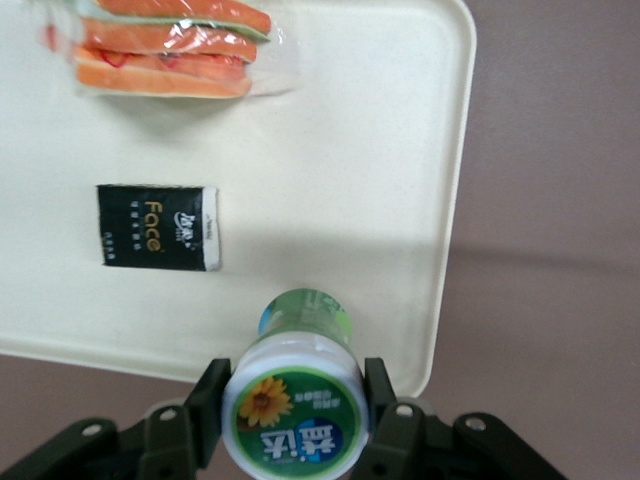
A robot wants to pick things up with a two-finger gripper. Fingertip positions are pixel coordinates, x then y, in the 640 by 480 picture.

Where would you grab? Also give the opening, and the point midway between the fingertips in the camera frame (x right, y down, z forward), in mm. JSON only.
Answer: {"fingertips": [[165, 168], [170, 276]], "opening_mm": 75, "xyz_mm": [-108, -12, 265]}

